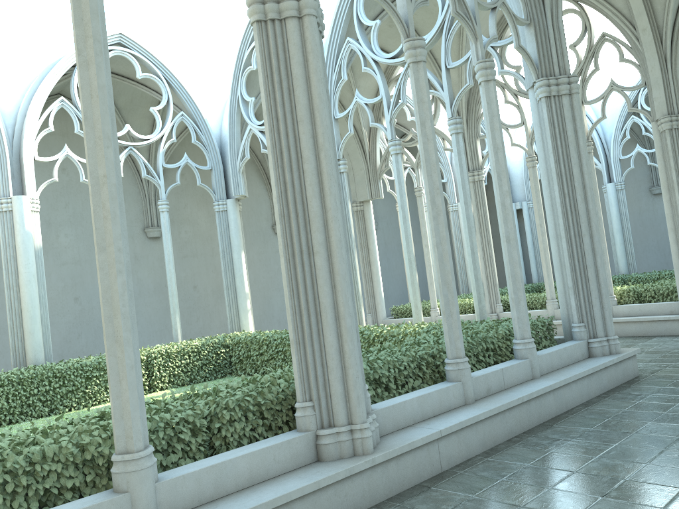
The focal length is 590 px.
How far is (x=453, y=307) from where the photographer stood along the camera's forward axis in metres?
5.83

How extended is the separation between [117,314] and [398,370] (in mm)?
3149

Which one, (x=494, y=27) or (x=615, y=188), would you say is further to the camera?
(x=615, y=188)

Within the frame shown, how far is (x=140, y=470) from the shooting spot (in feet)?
11.5

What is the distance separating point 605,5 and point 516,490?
10.3 m

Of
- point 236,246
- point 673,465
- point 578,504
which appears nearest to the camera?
point 578,504

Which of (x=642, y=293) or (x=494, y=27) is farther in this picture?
(x=642, y=293)

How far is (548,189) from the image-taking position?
26.4 ft

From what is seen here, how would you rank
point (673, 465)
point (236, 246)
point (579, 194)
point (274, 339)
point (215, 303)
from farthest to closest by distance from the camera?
point (215, 303) → point (236, 246) → point (274, 339) → point (579, 194) → point (673, 465)

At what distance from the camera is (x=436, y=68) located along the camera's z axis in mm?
14135

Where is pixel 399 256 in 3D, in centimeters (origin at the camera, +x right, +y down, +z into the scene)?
(249, 7, 2443)

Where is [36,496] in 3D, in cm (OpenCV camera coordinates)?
(-184, 147, 357)

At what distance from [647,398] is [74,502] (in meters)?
5.86

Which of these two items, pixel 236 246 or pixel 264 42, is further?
pixel 236 246

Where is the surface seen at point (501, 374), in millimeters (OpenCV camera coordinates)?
(1712, 1271, 6210)

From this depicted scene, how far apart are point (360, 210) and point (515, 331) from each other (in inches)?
421

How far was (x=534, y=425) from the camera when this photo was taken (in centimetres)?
596

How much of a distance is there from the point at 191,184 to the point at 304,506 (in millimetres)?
15537

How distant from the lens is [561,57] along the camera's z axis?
26.0 feet

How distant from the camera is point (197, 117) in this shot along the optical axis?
45.6ft

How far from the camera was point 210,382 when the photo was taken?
11862mm

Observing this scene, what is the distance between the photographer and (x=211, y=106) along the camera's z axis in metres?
15.1

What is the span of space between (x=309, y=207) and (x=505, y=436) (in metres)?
2.95
